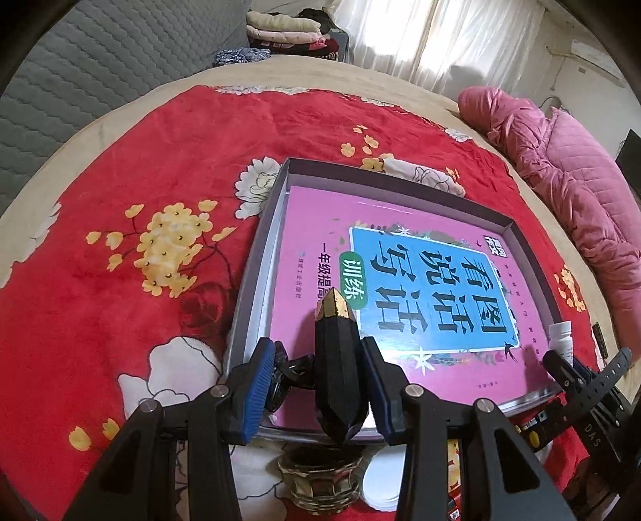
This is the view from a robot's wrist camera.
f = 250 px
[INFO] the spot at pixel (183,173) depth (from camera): 21.4 cm
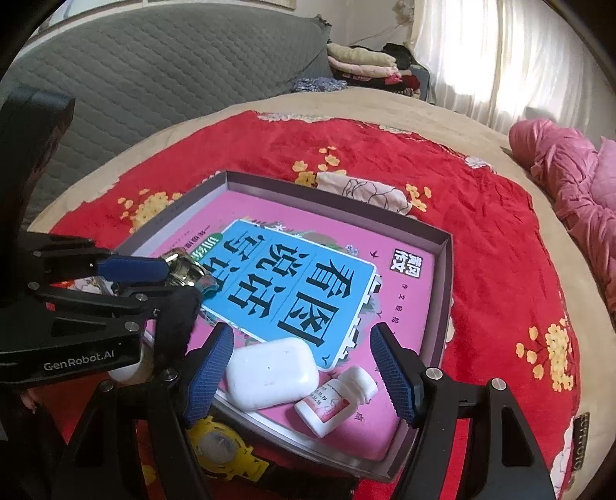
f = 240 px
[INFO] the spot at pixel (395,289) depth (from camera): 20.1 cm
